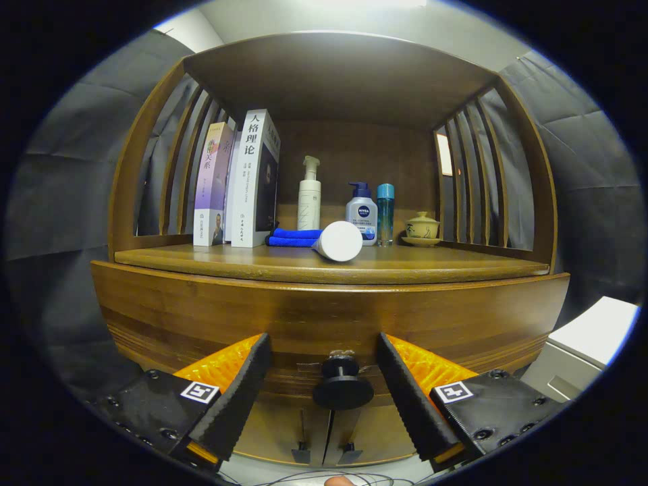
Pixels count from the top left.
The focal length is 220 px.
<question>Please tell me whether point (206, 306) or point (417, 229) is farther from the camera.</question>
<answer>point (417, 229)</answer>
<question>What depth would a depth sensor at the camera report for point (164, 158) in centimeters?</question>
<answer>64.3 centimetres</answer>
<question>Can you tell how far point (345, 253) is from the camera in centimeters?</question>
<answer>18.9 centimetres</answer>
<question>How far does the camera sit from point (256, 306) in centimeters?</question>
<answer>14.4 centimetres</answer>
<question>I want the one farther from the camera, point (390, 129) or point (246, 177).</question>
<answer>point (390, 129)</answer>
